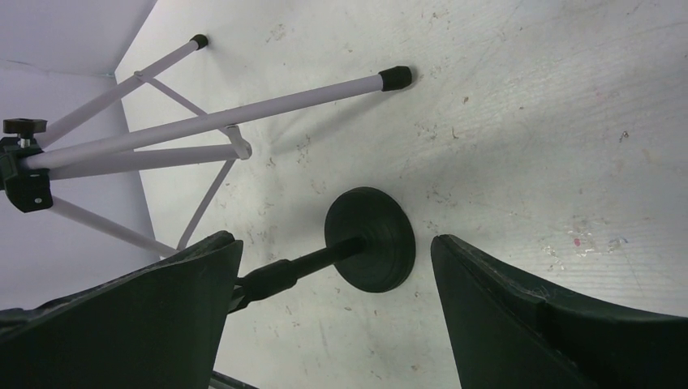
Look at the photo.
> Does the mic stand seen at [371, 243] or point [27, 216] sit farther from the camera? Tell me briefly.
Farther: point [27, 216]
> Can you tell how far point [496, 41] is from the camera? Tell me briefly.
The camera is 257 mm from point [496, 41].
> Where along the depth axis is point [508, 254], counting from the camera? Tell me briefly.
About 276 mm.
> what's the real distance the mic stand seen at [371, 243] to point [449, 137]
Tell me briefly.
Roughly 128 mm.
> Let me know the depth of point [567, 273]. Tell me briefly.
The depth is 249 mm.
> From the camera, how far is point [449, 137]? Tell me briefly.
293 mm.
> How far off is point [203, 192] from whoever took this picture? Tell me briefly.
Looks like 616 mm.
